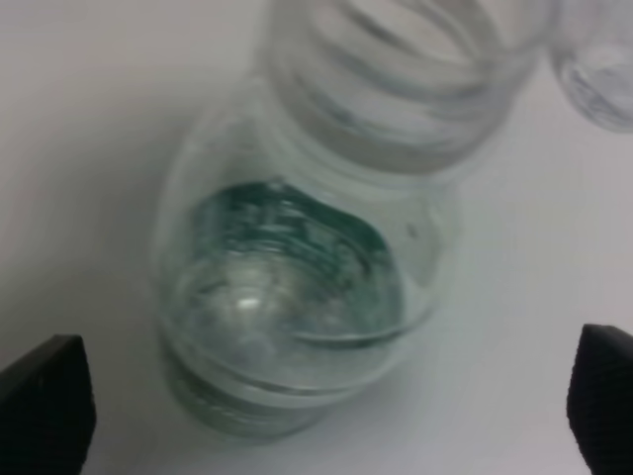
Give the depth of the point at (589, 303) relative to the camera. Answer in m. around 0.244 m
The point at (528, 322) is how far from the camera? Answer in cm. around 23.2 cm
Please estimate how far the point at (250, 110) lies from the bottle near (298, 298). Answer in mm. around 85 mm
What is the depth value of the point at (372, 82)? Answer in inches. around 10.6 in
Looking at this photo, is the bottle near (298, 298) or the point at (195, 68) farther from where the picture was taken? the point at (195, 68)
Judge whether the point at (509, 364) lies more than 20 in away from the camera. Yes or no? no
